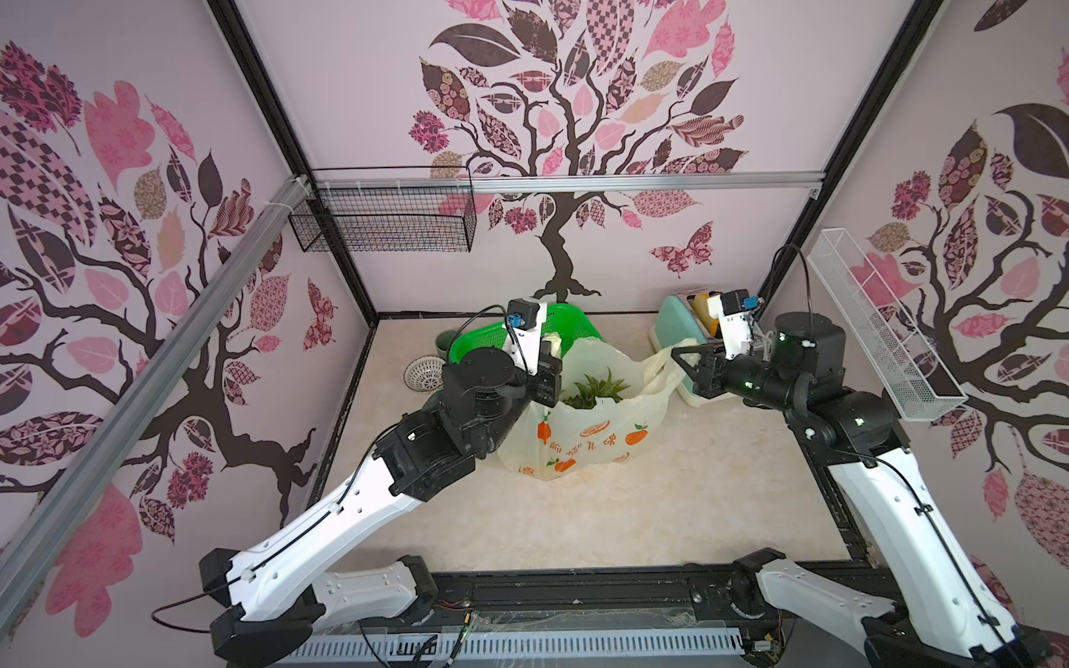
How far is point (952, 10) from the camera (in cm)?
68.4
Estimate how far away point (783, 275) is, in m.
1.14
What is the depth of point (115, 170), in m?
0.53
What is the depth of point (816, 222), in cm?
100.2
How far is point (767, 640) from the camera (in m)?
0.73
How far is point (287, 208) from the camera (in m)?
0.82
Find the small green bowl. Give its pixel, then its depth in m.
(445, 340), 1.072 m
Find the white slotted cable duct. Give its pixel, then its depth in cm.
(347, 650), 70.9 cm
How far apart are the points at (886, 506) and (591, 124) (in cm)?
82.2
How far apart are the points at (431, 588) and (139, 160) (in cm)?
76.3
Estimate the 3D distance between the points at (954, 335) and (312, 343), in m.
1.28
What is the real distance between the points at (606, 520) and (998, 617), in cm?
57.8
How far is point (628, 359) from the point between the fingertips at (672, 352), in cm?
12.5
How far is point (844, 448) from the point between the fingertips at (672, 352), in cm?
26.8
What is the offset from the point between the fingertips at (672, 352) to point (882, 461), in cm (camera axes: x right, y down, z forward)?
13.7, 11.0, -23.8
